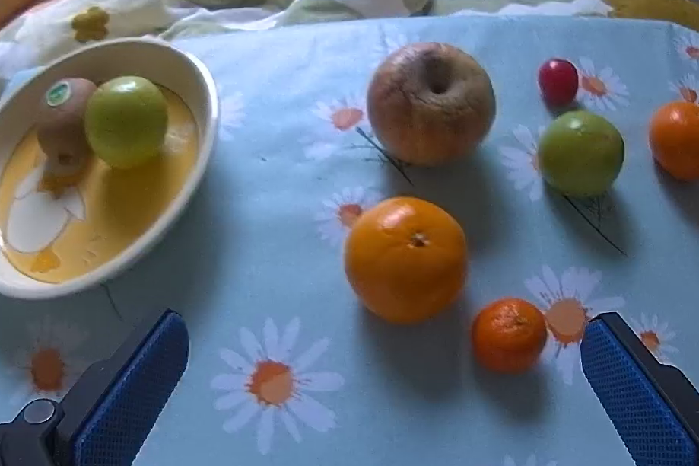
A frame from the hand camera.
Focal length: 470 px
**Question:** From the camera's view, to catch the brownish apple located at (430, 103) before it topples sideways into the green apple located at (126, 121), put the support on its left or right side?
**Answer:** left

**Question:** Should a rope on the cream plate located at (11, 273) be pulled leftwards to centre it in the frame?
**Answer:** no

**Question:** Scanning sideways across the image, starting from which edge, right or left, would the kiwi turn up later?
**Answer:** right

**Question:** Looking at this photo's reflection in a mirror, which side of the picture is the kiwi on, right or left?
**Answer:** right

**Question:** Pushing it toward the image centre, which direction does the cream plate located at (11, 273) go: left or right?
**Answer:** right

